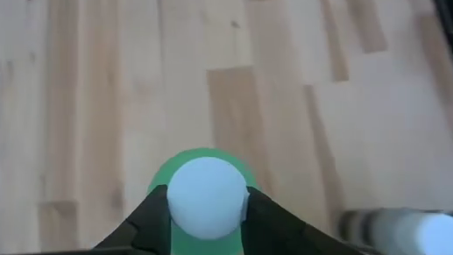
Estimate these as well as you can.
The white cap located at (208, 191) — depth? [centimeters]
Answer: It's roughly 9.2 centimeters from the lens.
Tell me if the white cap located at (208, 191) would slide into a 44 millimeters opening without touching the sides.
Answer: yes
